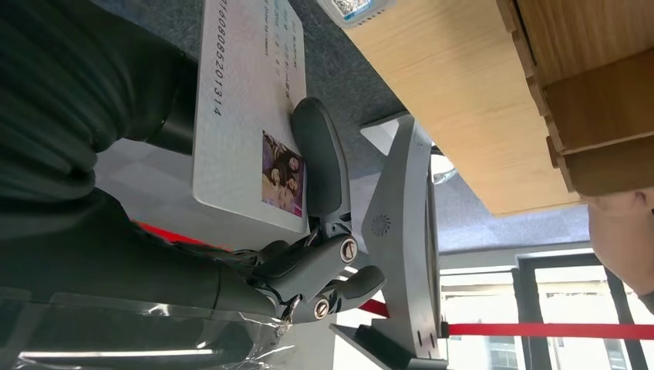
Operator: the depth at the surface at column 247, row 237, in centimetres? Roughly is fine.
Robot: About 360 cm.
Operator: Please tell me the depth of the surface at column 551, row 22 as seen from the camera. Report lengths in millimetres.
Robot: That's 188 mm.
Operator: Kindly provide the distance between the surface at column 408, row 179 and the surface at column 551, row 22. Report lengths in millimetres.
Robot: Somewhere around 1251 mm.
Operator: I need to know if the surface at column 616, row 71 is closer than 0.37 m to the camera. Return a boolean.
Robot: true
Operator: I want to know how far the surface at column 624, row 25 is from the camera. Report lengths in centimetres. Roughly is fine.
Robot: Close to 18 cm.
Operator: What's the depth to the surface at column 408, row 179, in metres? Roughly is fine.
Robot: Estimated at 1.42 m.
